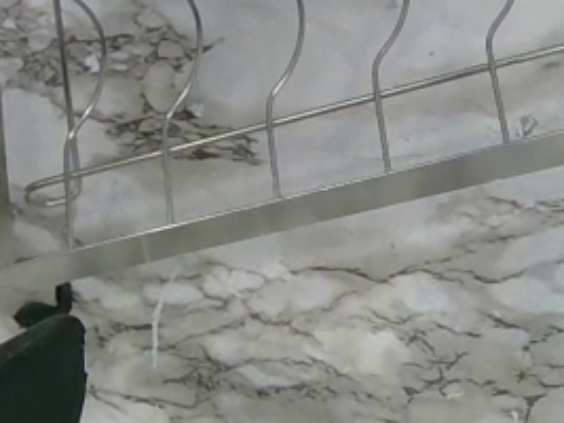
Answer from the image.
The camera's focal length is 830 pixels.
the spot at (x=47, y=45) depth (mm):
376
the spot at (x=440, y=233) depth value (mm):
300
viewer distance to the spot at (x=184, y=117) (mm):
345
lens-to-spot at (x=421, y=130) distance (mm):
313
